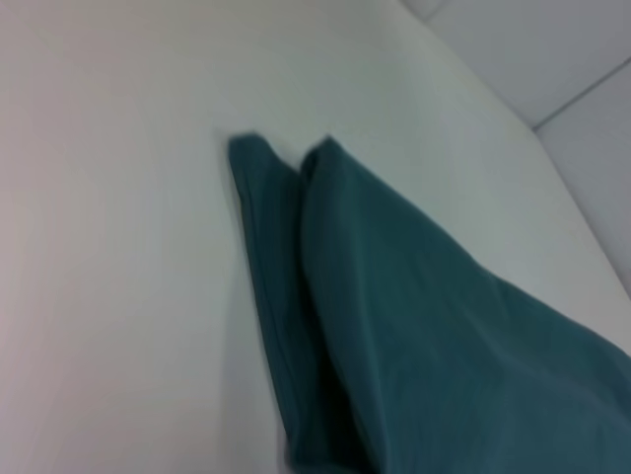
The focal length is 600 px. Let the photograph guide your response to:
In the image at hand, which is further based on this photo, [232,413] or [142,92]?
[142,92]

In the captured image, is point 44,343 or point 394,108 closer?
point 44,343

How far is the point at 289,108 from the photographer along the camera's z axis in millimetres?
422

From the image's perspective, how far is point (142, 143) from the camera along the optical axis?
10.90 inches

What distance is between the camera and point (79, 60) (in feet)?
0.92

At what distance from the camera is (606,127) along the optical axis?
45.22 inches

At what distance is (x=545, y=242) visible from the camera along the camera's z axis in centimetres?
76.4

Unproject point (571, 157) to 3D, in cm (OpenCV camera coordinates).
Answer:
(51.1, -16.3, 118.0)

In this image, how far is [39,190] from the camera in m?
0.22

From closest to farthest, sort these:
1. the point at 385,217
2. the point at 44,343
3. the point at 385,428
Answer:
the point at 44,343
the point at 385,428
the point at 385,217

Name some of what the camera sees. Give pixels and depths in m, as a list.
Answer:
- shirt [424, 337]: 0.336 m

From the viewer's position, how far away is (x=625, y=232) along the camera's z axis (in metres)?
1.04

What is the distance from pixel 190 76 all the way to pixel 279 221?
10.2 cm

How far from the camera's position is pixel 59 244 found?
0.689ft

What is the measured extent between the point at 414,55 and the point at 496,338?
525 mm

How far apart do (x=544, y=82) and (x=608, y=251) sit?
353 mm

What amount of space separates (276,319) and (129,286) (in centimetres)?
7.5

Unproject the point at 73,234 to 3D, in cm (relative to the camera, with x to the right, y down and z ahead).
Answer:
(-8.4, -0.2, 21.7)
